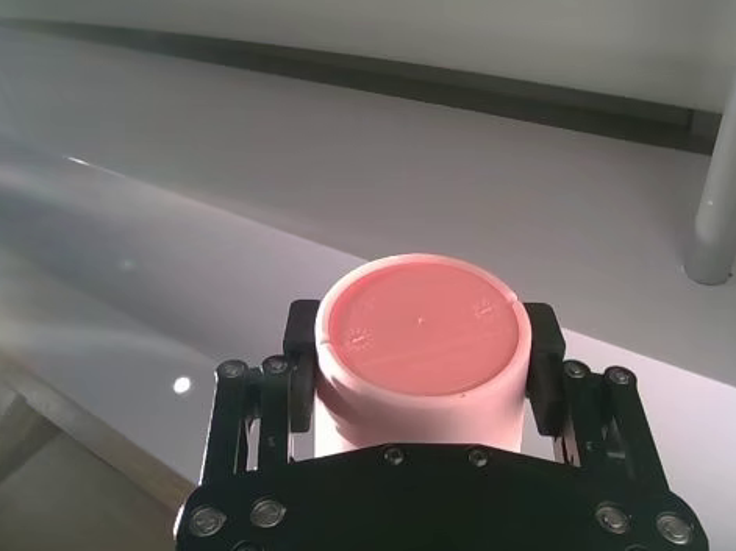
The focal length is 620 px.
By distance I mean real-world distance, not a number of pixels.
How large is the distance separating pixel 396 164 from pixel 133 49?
2.860ft

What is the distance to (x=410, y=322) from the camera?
0.526 ft

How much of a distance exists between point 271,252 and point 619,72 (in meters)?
0.549

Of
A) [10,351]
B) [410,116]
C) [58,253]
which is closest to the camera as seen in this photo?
[410,116]

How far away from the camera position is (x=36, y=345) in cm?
160.6

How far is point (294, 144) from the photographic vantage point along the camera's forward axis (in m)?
1.002

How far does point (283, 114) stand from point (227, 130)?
10.2cm

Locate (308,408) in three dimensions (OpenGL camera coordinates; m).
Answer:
(-0.015, -0.034, -0.159)

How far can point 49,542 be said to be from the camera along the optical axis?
129.4 cm

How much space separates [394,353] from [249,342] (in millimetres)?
1074

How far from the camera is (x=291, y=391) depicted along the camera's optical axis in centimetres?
15.3

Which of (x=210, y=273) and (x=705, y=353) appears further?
(x=210, y=273)

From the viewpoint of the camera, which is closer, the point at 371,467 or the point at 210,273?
the point at 371,467

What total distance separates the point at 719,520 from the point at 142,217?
96.3cm

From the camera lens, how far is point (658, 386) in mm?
628

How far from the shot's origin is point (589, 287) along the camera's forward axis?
2.260 feet

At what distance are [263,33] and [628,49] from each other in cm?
68.5

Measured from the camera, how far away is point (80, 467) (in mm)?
1386

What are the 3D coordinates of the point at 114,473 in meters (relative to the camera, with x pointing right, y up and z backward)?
(-0.549, -0.429, -1.359)

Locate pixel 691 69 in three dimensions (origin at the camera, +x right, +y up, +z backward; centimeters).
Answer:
(41.3, 26.3, -76.3)

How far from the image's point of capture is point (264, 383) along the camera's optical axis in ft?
0.498

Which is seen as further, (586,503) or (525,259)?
(525,259)

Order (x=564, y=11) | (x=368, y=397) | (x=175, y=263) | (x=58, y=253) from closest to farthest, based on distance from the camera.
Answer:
(x=368, y=397), (x=564, y=11), (x=175, y=263), (x=58, y=253)
